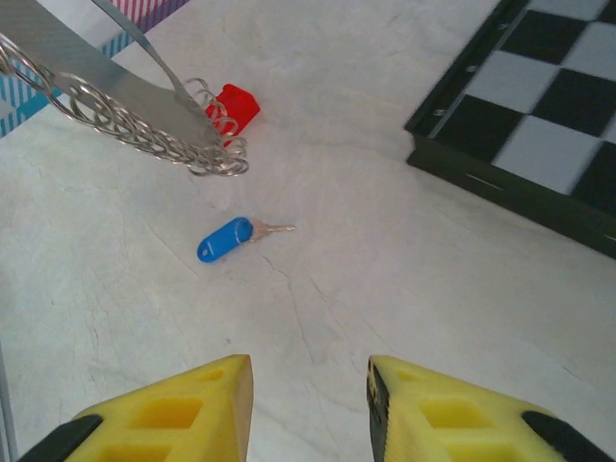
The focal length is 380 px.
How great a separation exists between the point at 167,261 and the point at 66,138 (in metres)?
0.220

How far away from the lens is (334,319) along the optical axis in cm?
24.7

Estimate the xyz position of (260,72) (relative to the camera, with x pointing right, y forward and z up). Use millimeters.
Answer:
(-41, 361, 153)

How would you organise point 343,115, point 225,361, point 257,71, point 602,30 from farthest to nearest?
point 257,71 > point 343,115 > point 602,30 > point 225,361

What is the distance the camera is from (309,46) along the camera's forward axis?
35.6 centimetres

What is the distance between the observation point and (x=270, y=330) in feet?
0.840

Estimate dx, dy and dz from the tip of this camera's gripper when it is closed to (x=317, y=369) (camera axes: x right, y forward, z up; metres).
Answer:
(0.007, 0.145, -0.051)

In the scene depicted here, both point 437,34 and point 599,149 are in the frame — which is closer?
point 599,149

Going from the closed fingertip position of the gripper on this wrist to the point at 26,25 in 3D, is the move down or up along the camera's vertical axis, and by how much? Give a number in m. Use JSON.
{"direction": "up", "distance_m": 0.100}

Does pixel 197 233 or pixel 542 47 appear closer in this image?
pixel 542 47

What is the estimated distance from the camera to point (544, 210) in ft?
0.712

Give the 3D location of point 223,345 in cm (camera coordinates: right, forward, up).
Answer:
(-5.5, 26.2, -7.8)

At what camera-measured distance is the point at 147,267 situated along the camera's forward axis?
30.7 centimetres

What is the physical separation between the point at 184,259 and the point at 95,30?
14.00 inches

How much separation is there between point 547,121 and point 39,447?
0.261 m

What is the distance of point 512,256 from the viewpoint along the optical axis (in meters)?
0.232

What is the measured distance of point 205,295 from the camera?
28.1 centimetres

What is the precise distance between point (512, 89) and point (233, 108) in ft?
0.696

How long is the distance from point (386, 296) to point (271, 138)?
16.7cm

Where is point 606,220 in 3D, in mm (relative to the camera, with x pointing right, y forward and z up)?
(154, 191, 6)

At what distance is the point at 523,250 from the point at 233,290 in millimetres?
194

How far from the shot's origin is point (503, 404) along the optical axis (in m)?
0.067

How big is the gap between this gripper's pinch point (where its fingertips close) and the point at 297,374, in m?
0.157

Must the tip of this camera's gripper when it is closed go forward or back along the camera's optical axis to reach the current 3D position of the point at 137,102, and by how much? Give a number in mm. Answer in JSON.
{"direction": "forward", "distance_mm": 46}

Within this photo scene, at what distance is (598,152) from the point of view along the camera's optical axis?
0.202m

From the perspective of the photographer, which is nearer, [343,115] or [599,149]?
[599,149]

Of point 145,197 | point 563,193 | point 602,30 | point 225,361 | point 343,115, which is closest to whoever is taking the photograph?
point 225,361
